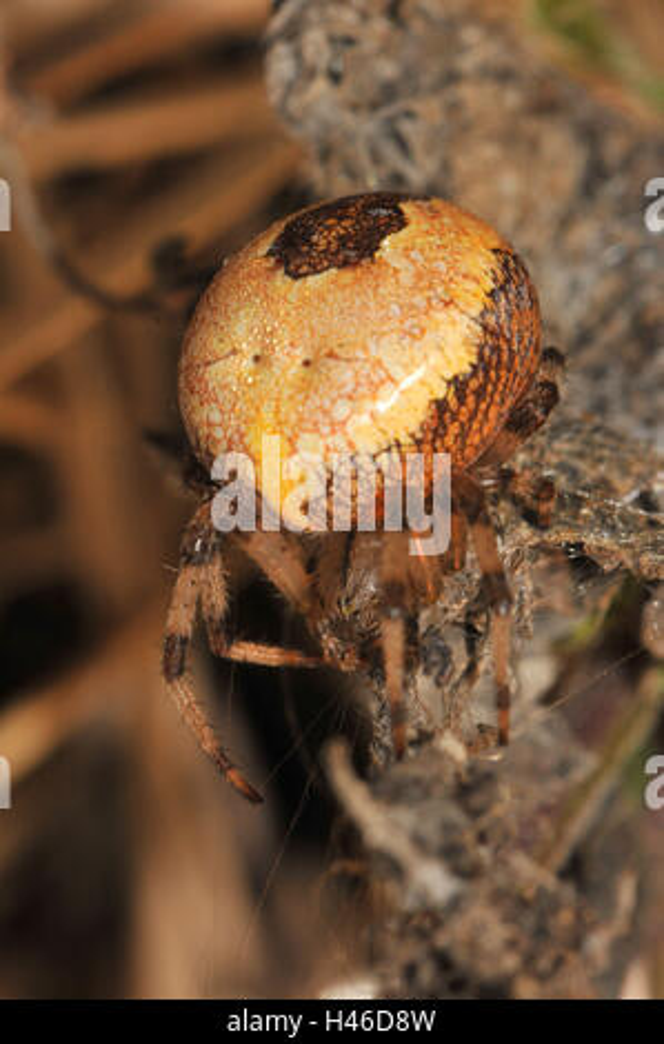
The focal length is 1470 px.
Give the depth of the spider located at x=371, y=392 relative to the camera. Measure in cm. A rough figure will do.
5 cm
